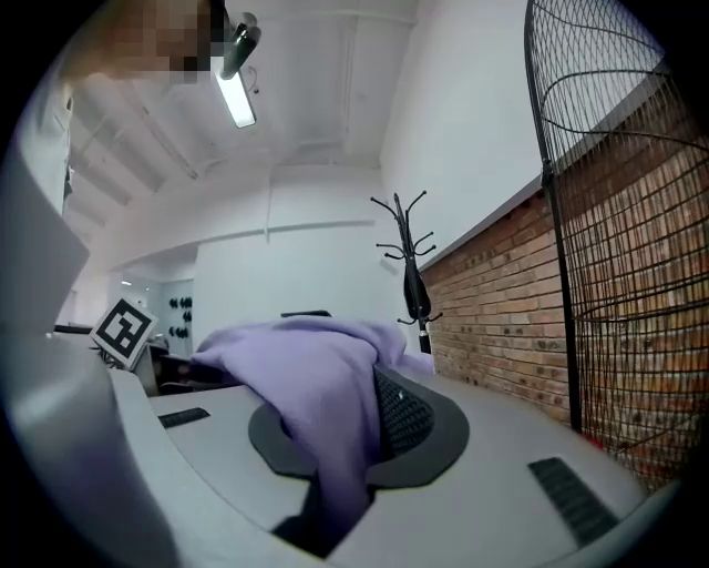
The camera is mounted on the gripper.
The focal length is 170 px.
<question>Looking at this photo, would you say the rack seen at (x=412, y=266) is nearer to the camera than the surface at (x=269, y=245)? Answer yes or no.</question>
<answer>yes</answer>
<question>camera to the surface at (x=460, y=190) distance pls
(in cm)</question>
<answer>about 72.3 cm</answer>
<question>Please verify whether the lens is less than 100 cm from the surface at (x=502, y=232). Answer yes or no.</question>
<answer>yes</answer>
